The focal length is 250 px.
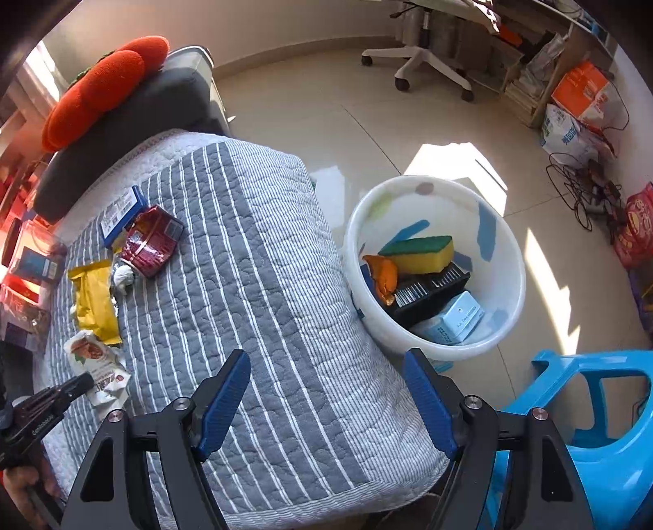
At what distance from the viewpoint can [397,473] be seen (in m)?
0.168

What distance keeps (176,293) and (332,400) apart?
0.206 metres

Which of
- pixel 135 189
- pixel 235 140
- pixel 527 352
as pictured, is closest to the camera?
pixel 135 189

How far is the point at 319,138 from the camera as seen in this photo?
73.2 centimetres

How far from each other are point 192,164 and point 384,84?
3.165 ft

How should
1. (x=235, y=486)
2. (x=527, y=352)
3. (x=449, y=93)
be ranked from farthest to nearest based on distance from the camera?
(x=449, y=93), (x=527, y=352), (x=235, y=486)

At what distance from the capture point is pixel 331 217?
60.3cm

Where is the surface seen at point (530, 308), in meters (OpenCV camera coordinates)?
(0.510, 0.095, 0.474)

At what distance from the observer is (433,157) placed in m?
0.677

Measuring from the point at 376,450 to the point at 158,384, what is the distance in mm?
235

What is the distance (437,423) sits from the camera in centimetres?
6.6

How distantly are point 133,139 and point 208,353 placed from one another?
480 millimetres

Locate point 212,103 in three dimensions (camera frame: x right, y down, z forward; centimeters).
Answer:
(-27.8, -40.7, 48.8)

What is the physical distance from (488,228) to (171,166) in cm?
46.0

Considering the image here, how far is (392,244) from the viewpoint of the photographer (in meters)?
0.318

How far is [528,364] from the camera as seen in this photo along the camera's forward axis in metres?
0.420

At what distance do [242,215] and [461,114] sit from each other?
39.00 inches

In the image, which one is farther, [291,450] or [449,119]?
[449,119]

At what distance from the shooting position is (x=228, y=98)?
92.9cm

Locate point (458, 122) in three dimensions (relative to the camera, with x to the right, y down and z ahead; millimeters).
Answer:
(502, -562, 763)

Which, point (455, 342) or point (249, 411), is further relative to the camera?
point (455, 342)

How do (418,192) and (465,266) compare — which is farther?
(465,266)

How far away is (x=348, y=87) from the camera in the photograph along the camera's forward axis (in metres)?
0.875
